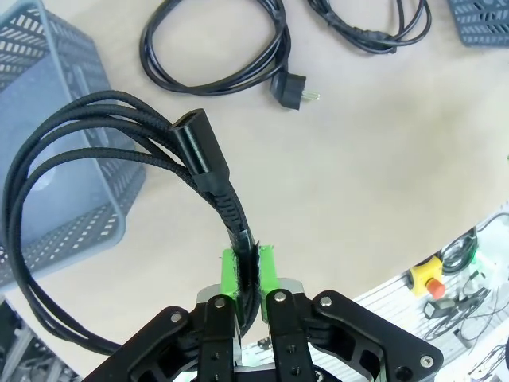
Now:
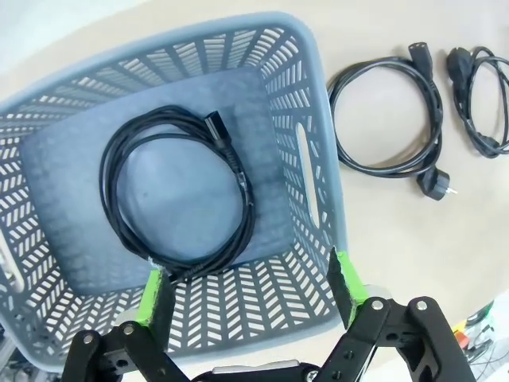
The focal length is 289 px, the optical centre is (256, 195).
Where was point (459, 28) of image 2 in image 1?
out of view
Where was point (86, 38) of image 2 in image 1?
out of view
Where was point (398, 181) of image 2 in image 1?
[249, 98]
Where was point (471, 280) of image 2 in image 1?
[410, 211]
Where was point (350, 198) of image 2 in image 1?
hidden
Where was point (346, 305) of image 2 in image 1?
on the gripper
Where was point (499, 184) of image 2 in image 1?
[418, 88]
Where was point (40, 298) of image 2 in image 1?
out of view
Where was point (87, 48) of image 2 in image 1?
out of view
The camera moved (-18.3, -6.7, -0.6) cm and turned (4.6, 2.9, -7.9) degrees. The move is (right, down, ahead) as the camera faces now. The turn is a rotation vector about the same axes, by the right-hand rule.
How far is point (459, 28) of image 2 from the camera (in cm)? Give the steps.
Match in image 1: out of view, so can't triangulate
Estimated depth ≈ 27.5 cm
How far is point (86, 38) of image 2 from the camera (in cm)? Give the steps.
Match in image 1: out of view, so can't triangulate
Estimated depth ≈ 23.2 cm
